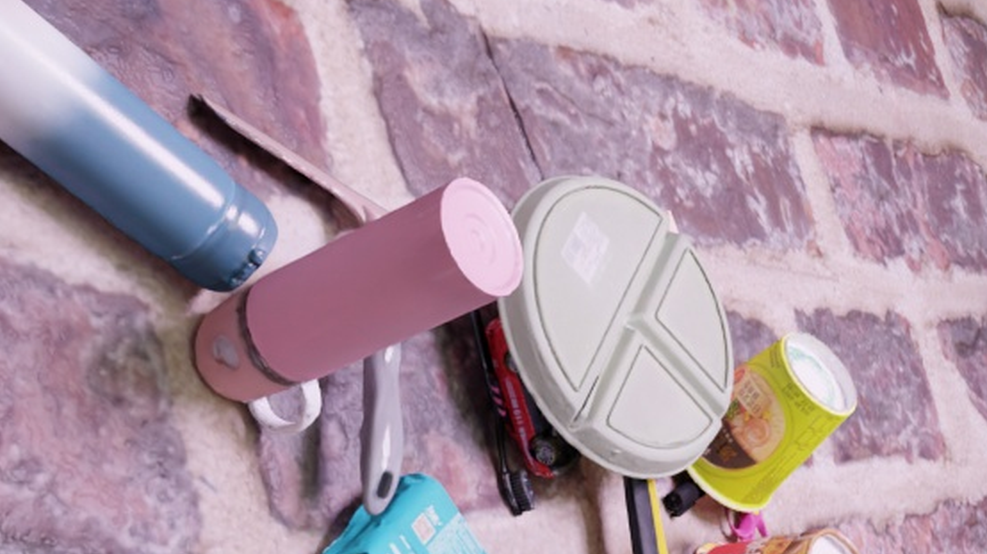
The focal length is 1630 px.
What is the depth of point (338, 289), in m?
0.860
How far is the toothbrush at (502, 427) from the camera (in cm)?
111.0
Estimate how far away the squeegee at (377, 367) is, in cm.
100.5
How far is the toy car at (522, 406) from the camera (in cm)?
114.1
